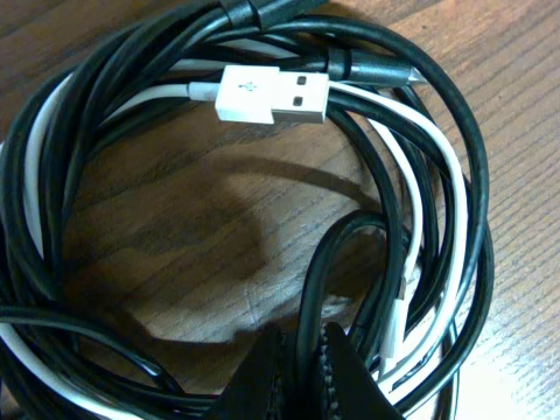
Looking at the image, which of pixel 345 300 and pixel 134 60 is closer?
pixel 134 60

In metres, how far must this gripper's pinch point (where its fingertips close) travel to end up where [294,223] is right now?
0.04

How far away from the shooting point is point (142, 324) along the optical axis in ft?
0.38

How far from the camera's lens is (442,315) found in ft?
0.33

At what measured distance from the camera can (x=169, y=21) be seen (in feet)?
0.31

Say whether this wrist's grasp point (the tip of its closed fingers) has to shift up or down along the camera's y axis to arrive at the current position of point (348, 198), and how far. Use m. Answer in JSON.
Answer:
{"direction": "up", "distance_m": 0.037}

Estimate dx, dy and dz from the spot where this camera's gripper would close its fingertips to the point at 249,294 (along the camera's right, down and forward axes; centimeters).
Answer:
(-1.5, -0.7, 2.4)

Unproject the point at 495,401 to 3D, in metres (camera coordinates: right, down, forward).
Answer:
(0.081, 0.072, 0.136)

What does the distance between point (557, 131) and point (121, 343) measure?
0.15m

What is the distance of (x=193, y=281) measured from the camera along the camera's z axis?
11.7 cm

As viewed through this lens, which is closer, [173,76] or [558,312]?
[173,76]

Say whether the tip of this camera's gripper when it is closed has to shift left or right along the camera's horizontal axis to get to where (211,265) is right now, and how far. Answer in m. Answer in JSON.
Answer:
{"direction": "left", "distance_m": 0.026}

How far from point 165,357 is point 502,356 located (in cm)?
11.9

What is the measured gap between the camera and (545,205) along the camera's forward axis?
0.13 meters

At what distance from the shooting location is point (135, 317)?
11.6 cm

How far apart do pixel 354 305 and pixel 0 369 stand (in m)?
0.10

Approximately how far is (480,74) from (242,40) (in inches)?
3.03

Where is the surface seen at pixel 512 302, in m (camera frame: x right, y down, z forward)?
(0.085, 0.034, 0.132)

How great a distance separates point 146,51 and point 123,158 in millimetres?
31

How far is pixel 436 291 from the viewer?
0.343ft

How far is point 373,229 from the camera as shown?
119 mm

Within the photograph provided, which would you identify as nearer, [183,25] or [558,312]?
[183,25]

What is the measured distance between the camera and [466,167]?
0.12 m

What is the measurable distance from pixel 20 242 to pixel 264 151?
0.216 feet

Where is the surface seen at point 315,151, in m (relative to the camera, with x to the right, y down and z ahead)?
(0.011, -0.018, 0.116)
